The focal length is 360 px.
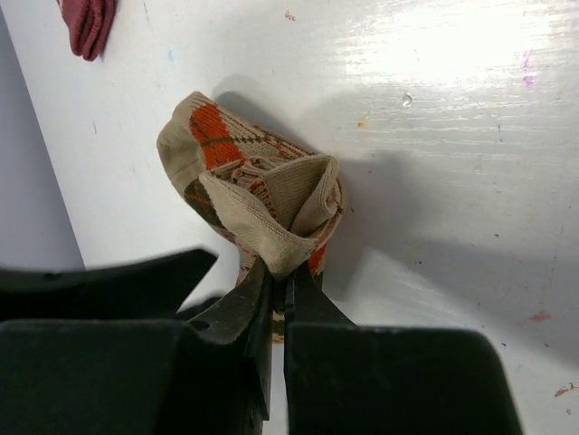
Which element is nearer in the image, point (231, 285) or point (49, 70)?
point (231, 285)

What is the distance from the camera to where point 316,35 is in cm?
14.4

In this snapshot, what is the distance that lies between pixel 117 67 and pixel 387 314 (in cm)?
26.7

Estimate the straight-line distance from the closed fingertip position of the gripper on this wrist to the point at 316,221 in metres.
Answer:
0.026

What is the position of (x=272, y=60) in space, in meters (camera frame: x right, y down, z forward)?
(-0.011, -0.072, 0.164)

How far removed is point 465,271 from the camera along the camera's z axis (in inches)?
5.17

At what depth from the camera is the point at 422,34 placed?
116 mm

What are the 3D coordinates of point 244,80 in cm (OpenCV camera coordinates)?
(-2.6, -6.9, 18.1)

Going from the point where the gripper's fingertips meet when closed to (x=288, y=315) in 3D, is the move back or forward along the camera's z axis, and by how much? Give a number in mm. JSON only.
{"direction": "back", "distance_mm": 66}

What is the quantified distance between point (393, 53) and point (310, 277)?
8.3cm

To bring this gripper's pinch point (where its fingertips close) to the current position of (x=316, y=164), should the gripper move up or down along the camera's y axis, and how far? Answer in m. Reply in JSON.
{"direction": "up", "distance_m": 0.038}

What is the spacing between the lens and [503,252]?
0.120 meters

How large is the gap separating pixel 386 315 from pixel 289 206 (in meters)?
0.073

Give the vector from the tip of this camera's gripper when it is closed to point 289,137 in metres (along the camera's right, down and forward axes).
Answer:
(0.002, -0.056, 0.022)

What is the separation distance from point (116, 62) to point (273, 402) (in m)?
0.291

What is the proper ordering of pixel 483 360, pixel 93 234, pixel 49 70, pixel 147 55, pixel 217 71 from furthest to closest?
pixel 93 234 > pixel 49 70 > pixel 147 55 > pixel 217 71 > pixel 483 360

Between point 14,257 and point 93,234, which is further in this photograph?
point 14,257

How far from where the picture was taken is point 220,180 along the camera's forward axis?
0.126 metres

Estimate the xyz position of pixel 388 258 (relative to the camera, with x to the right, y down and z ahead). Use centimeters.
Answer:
(4.0, 1.9, 15.4)

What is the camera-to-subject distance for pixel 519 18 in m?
0.098

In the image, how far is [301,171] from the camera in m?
0.133

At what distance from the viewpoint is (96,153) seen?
14.46 inches

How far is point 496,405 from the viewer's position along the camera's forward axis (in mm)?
30

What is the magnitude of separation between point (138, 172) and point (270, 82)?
18.6 centimetres

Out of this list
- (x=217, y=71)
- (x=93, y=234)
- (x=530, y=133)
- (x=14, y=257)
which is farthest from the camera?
(x=14, y=257)

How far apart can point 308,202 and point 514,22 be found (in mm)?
83
